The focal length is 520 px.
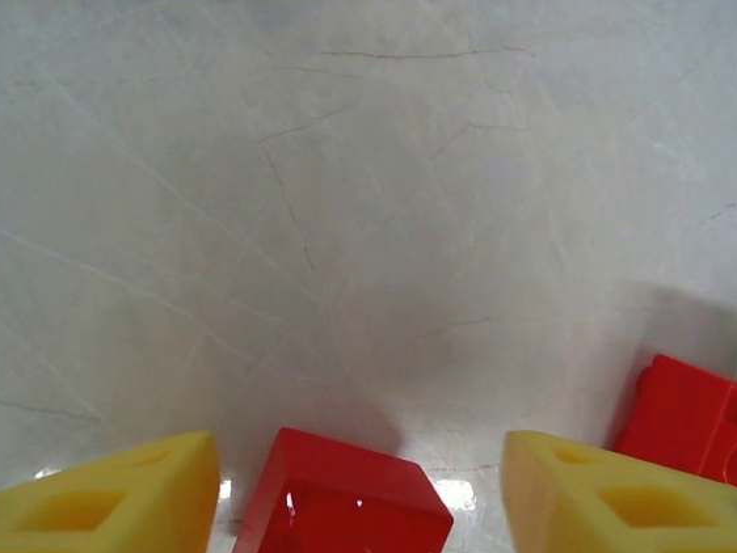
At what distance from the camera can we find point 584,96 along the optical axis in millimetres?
111

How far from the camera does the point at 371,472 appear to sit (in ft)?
0.319

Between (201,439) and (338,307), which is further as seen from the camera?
(338,307)

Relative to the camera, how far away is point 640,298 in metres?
0.122

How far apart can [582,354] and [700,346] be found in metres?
0.033

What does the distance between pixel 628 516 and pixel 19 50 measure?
12.1 cm

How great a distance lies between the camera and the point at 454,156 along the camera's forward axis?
106mm

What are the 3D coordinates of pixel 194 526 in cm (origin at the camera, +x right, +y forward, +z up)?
(-2.8, 8.1, -3.9)

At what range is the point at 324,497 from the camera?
0.085 m

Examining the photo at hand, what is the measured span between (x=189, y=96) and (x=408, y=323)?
0.203 ft

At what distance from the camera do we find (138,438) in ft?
0.329

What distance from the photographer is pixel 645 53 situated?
4.42 inches

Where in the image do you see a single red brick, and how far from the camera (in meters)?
[331,518], 0.086 meters

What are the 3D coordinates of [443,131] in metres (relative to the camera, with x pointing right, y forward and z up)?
(0.015, 0.105, 0.030)

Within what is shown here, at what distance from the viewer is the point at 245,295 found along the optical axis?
101 mm

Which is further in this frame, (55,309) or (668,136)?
(668,136)

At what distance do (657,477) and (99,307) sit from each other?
9.6 cm

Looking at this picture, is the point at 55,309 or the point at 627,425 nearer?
the point at 55,309
